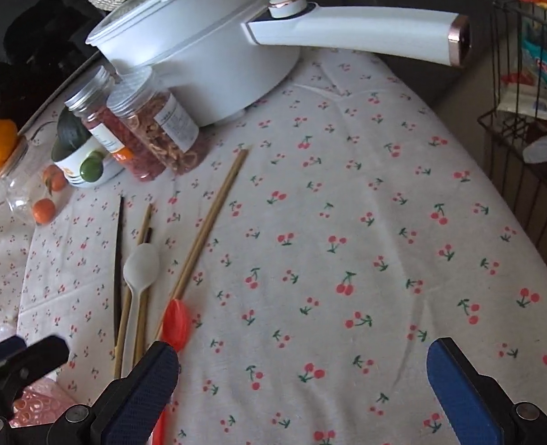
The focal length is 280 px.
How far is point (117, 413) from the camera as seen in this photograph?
0.228 feet

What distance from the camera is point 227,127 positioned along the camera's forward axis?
38.6 cm

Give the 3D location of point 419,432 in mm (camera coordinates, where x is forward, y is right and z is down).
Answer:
(151, 82, 120)

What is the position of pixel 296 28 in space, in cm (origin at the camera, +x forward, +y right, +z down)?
(26.2, 1.7, -17.3)

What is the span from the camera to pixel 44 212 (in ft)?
1.484

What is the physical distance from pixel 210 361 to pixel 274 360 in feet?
0.174

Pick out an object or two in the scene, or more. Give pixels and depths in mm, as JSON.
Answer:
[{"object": "white spoon", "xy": [141, 265], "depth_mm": 313}, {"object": "red spoon", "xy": [176, 321], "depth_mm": 258}, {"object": "long handle", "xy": [358, 32], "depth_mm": 228}]

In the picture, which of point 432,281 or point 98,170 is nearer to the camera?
point 432,281

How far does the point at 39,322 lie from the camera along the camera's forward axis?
350 mm

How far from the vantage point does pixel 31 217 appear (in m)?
0.459

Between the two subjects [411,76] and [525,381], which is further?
[411,76]

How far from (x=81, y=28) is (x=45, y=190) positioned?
0.298 meters

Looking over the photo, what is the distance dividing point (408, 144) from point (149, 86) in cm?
24.5

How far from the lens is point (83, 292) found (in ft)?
1.112

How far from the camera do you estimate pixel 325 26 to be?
0.244 meters

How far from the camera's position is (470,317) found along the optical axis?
0.174 m

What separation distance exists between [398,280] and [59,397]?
32.8cm

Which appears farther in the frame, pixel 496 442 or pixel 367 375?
pixel 367 375
